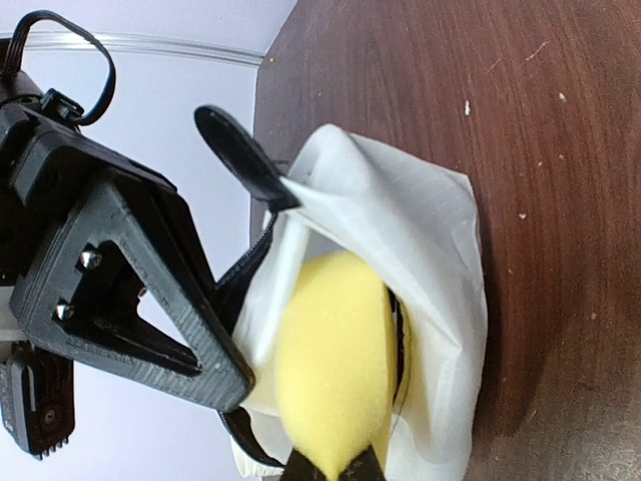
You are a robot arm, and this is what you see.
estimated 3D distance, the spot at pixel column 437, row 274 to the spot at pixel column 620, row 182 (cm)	9.7
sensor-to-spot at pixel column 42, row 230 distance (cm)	7.5
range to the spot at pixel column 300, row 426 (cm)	7.2
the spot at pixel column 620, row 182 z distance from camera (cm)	10.4
